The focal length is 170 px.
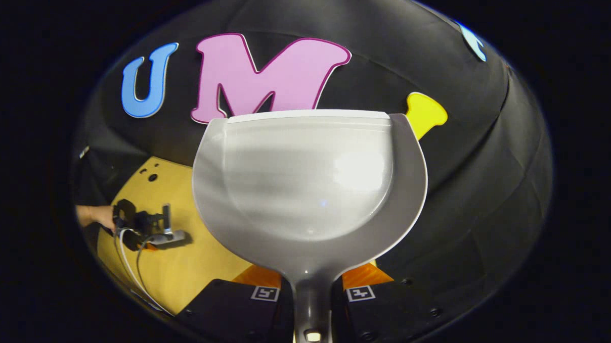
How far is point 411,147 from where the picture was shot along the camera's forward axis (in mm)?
126

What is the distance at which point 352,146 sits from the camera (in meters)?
0.14

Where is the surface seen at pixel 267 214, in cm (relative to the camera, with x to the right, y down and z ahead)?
(-3.3, 4.2, 13.2)

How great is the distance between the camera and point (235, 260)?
0.36 meters

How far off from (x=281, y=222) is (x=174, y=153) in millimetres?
638

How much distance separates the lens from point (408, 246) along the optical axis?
0.61m

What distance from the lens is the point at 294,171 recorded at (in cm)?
13.6

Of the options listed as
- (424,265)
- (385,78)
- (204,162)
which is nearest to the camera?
(204,162)

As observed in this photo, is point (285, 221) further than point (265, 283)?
Yes

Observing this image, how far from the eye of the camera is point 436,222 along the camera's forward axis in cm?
52.7

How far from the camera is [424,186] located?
3.99 inches

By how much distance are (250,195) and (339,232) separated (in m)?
0.09

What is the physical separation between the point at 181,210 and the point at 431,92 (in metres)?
0.82

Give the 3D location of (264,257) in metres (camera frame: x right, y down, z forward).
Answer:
(-0.030, 0.069, 0.097)

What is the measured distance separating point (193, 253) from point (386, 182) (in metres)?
0.51

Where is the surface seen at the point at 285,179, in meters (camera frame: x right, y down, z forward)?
(-0.017, 0.007, 0.136)

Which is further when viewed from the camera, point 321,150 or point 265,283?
point 321,150

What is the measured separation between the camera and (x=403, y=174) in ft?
0.41

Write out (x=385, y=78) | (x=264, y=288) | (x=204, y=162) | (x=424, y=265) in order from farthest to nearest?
(x=424, y=265) → (x=385, y=78) → (x=204, y=162) → (x=264, y=288)

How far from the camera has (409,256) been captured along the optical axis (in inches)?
23.21

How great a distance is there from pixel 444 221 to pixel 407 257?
28.7 cm

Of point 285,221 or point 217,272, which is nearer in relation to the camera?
point 285,221

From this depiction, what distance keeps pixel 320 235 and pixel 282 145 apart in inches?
3.70
